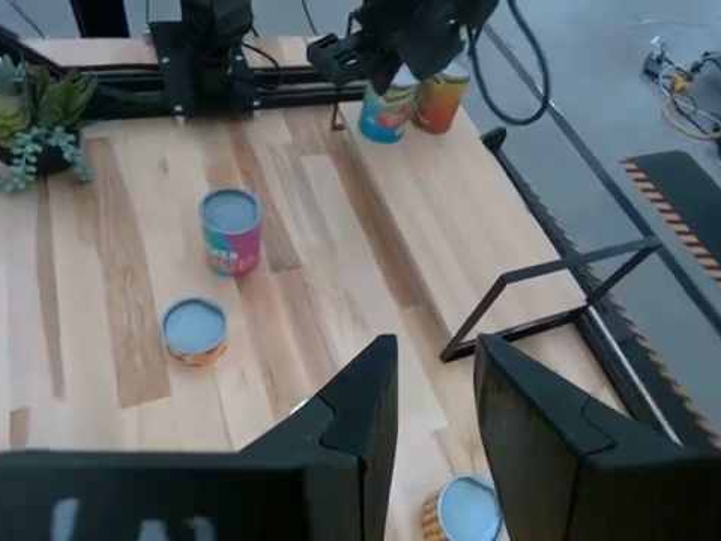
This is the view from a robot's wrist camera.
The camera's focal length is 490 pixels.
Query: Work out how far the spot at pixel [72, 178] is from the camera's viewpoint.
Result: Close to 62.4 centimeters.
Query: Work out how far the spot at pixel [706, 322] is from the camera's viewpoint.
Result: Close to 183.3 centimeters.
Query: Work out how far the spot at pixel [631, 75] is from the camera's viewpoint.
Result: Close to 281.9 centimeters.
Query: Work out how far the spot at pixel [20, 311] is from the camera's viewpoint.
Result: Close to 51.9 centimeters.
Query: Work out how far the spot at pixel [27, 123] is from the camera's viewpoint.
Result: Close to 56.4 centimeters.
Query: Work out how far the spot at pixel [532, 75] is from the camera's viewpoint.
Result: Close to 261.0 centimeters.
